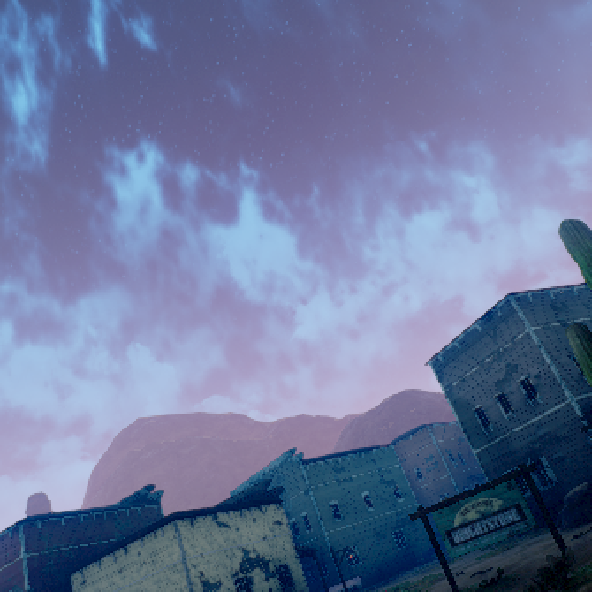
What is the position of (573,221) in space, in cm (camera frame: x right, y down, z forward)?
(340, -90, 702)

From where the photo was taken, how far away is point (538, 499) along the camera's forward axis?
13451mm

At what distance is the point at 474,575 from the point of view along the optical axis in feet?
61.1

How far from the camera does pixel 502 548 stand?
25700 millimetres

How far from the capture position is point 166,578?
31.2 meters

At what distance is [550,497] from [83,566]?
90.5ft

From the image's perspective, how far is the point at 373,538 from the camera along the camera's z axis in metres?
51.9

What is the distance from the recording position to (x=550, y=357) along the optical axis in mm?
29308

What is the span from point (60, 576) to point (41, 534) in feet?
9.82

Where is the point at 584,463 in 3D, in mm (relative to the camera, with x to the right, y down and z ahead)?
(13989, 8240, 28000)

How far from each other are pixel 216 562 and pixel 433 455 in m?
43.0

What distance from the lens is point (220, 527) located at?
34062 mm

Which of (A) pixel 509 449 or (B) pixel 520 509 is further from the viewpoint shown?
(A) pixel 509 449

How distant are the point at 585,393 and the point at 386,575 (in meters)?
30.1

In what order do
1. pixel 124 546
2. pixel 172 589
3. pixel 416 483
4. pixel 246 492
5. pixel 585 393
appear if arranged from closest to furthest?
pixel 585 393
pixel 172 589
pixel 124 546
pixel 246 492
pixel 416 483

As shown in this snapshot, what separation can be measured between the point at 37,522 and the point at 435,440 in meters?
47.1

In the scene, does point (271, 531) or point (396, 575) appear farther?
point (396, 575)

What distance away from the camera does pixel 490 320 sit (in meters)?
32.2

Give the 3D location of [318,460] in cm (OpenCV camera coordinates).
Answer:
(208, 1550, 5316)

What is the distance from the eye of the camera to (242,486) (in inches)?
2351

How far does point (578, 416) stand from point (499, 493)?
54.6 feet

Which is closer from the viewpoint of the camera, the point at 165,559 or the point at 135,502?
the point at 165,559

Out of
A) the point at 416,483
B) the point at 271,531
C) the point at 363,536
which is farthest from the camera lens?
the point at 416,483
